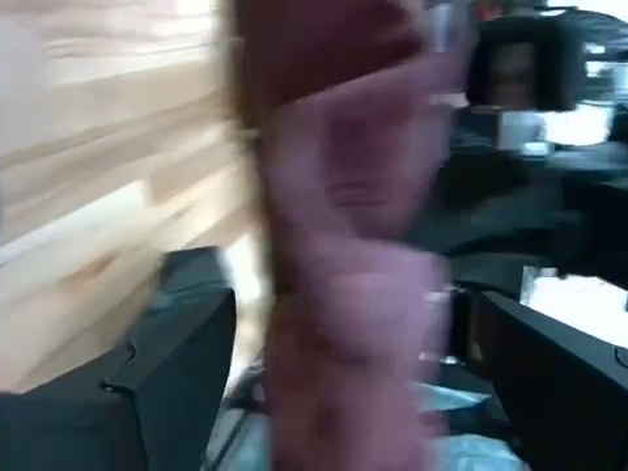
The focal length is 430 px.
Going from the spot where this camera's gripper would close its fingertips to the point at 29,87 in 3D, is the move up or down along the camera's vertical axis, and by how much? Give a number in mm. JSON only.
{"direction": "up", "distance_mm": 129}

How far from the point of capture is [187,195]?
1.629ft

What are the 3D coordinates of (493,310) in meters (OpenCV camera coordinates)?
(0.041, 0.017, 0.094)

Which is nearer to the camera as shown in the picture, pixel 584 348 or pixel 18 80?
pixel 584 348

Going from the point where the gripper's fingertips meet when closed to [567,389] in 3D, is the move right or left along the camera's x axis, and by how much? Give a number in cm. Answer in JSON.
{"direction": "right", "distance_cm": 3.0}

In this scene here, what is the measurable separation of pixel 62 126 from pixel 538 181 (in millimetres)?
346

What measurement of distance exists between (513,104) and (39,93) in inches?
12.97

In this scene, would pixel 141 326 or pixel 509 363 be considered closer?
pixel 509 363

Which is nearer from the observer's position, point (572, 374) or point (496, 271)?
point (572, 374)

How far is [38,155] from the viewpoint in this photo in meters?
0.327

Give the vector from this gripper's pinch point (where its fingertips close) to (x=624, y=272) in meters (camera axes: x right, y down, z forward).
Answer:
(0.123, -0.004, 0.071)

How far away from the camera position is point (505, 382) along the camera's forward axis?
8.9cm

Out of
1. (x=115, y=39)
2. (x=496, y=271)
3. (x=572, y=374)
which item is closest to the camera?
(x=572, y=374)

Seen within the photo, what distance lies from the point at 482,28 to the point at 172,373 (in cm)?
18.4

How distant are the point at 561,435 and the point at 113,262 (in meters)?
0.404

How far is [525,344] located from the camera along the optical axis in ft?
0.268

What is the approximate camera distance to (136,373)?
65 millimetres

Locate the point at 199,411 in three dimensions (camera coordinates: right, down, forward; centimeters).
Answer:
(-2.2, 3.5, 8.3)

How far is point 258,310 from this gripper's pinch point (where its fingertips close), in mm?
601

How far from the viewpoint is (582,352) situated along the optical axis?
0.069 meters

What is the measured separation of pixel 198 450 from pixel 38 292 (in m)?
0.313

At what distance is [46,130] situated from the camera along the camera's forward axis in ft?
1.088

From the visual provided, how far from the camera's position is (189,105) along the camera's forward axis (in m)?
0.481

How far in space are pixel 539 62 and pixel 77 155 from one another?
34.6 centimetres

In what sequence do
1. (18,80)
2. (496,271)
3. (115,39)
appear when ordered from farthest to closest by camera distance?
(115,39) → (18,80) → (496,271)

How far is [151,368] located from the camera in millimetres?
66

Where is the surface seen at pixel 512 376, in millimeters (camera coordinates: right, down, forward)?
(41, 29, 87)
